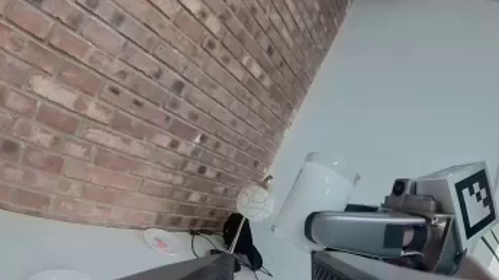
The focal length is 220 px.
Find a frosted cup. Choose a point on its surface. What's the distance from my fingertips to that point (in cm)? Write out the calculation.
Where the fingertips would meet: at (286, 249), depth ~ 11.0 cm
Frosted cup: at (324, 186), depth ~ 18.1 cm
Forward = object depth - fingertip depth = 18.1 - 11.0 = 7.1 cm
Right of the fingertips ~ 3.7 cm
Down from the fingertips ~ -2.2 cm
Straight-line distance = sqrt(forward**2 + right**2 + down**2) = sqrt(7.1**2 + 3.7**2 + (-2.2)**2) = 8.3 cm
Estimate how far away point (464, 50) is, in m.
0.93
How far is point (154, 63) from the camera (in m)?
0.57
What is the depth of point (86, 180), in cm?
51.8
